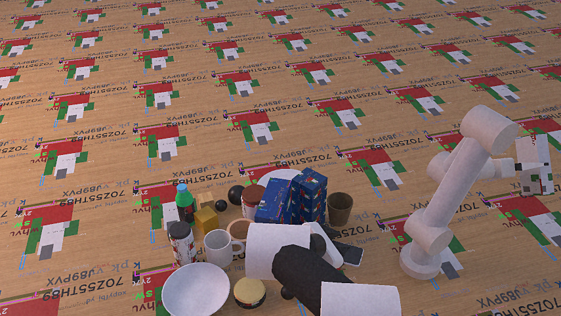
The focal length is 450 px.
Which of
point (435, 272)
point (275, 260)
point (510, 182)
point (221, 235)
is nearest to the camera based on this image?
point (275, 260)

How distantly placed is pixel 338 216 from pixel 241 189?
32.2 centimetres

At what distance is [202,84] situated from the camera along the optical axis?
2.116 m

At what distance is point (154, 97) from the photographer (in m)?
2.031

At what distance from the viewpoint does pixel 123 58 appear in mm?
2343

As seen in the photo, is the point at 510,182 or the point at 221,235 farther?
the point at 510,182

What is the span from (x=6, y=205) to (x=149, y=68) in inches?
39.23

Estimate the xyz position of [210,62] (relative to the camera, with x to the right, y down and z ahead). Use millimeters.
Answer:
(-354, -484, 2289)

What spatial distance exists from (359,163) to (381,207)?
0.230 m

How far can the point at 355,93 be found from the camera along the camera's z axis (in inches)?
79.75

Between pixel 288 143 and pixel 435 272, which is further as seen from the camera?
pixel 288 143

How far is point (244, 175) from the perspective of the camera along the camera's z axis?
160.1 centimetres

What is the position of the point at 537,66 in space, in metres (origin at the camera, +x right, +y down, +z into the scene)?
(1.256, -0.449, 2.199)

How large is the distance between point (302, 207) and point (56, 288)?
71.8 centimetres

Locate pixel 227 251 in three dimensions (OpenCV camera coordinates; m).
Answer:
(-0.148, 0.260, 1.258)

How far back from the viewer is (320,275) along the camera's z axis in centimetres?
74.4

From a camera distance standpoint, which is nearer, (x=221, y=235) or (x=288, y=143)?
(x=221, y=235)

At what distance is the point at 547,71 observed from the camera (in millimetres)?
2155

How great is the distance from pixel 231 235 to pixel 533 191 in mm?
889

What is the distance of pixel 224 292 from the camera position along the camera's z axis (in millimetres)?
1199

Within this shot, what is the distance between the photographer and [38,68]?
2.273 m

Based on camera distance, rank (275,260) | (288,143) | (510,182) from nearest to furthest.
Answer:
(275,260), (510,182), (288,143)

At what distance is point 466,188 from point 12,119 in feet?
5.906
